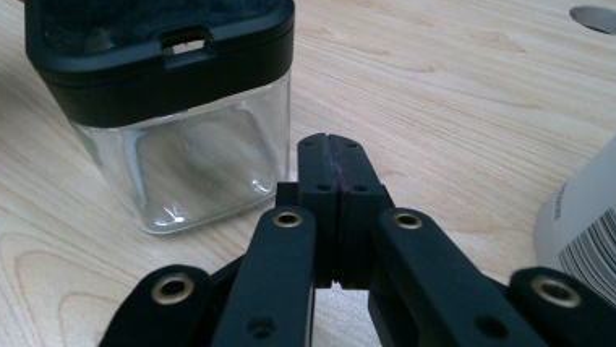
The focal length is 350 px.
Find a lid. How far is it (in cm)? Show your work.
Location: (120, 10)
Endpoints: (26, 42), (290, 42)
Apparent size = 290 - 26 = 264 px
Physical size: about 7.1 cm
Distance from the camera = focal length * physical size / apparent size = 350 * 7.1 / 264 = 9.4 cm
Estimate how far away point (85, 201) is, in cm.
16.0
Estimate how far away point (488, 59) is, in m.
0.244
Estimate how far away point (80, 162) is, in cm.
17.5
